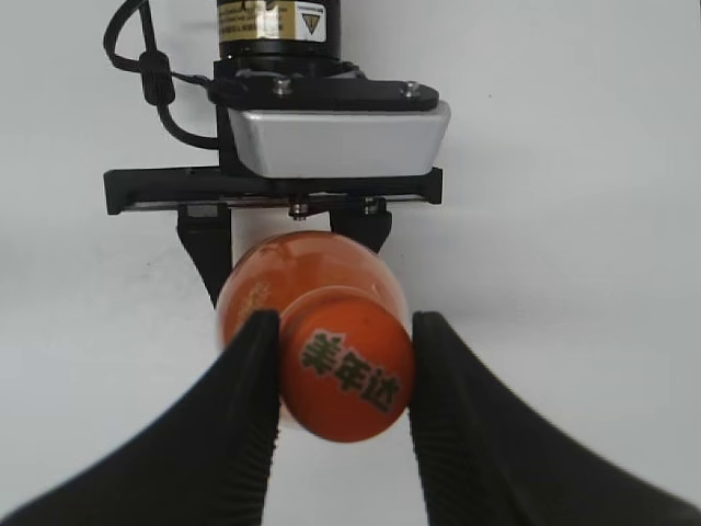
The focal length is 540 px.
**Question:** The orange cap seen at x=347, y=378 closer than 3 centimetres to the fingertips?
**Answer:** Yep.

